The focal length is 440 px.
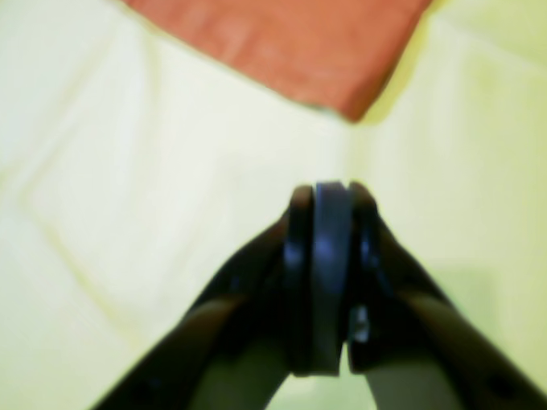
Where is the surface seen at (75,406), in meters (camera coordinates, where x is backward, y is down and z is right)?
(-0.249, 0.111, -0.108)

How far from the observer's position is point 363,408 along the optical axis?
0.649 feet

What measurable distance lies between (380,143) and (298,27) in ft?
0.26

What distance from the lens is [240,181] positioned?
0.24 m

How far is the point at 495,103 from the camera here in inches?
7.79

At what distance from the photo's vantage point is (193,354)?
0.07 m

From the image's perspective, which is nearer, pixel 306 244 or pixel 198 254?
pixel 306 244

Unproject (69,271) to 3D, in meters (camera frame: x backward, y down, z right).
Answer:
(-0.269, 0.039, -0.117)

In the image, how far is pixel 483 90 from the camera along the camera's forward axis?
20.1cm

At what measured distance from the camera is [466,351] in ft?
0.21

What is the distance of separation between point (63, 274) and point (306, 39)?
19.3cm

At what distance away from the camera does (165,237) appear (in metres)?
0.25

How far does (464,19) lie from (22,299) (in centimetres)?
29.4

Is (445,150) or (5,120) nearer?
(445,150)

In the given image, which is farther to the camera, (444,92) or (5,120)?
(5,120)

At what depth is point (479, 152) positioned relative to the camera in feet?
0.65

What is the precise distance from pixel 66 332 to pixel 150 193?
9.3 centimetres
